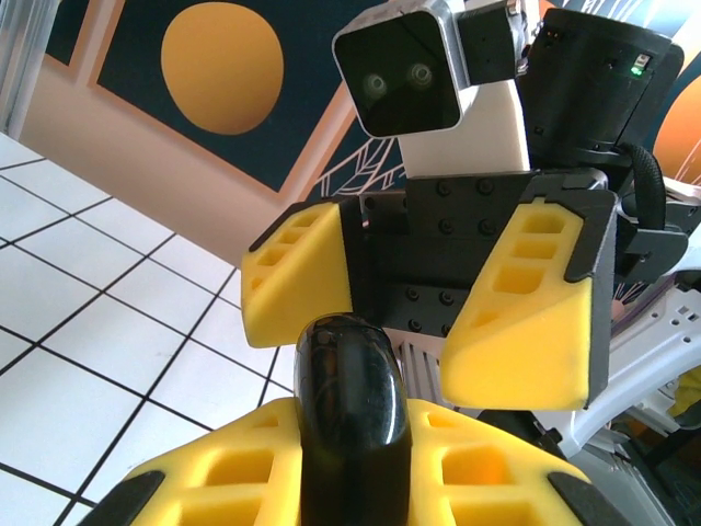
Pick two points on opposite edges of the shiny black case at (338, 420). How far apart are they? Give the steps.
Physical size ≈ 1.9 cm
Endpoints: (299, 423), (408, 417)
Apparent size = √((408 - 299)² + (423 - 417)²) = 109 px
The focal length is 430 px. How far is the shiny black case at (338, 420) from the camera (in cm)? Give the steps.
Distance = focal length × physical size / apparent size = 430 × 1.9 / 109 = 7.5 cm
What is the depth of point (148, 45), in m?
0.61
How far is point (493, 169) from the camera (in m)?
0.17
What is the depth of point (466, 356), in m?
0.10
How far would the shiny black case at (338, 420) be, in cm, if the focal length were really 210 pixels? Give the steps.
Distance = focal length × physical size / apparent size = 210 × 1.9 / 109 = 3.7 cm
